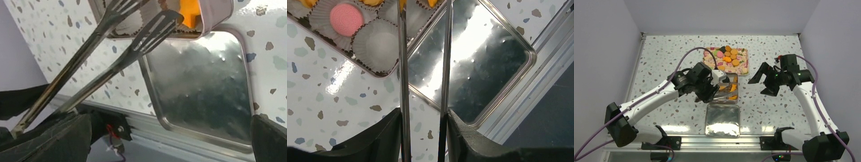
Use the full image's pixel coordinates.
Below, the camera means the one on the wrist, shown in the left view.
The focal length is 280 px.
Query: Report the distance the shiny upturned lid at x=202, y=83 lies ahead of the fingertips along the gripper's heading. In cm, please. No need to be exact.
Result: 17cm
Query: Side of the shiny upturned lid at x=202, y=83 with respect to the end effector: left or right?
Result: right
